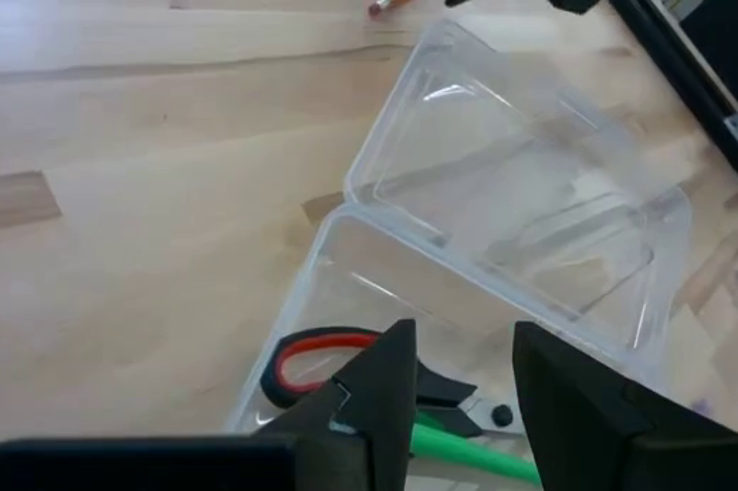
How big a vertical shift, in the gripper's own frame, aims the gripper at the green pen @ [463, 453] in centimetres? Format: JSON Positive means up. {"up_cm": -9.9}
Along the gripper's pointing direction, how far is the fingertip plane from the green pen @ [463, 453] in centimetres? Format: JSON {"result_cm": 7.1}
